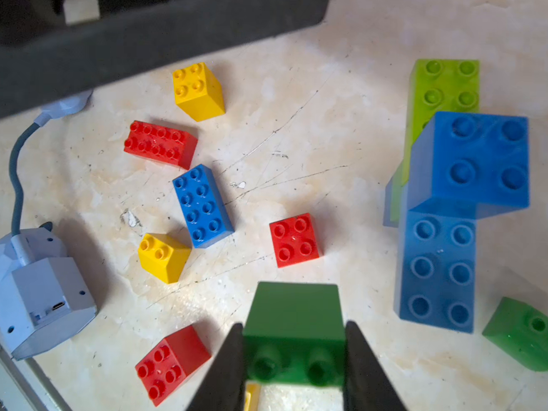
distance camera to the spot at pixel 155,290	0.272 metres.
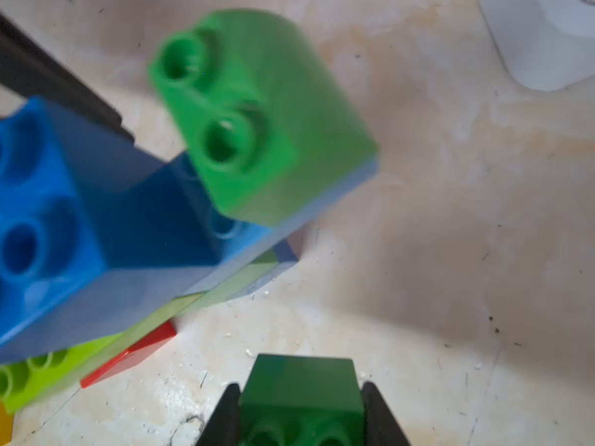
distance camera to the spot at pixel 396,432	0.077 metres.
